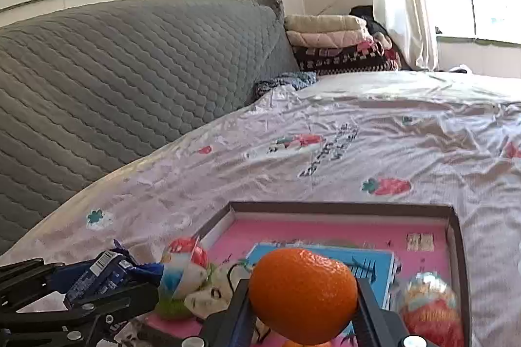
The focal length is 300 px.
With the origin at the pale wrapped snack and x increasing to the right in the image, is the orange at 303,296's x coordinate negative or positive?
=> positive
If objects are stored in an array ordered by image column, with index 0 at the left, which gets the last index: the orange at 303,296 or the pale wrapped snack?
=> the orange
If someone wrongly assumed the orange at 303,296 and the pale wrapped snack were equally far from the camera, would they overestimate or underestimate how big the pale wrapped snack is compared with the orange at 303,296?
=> underestimate
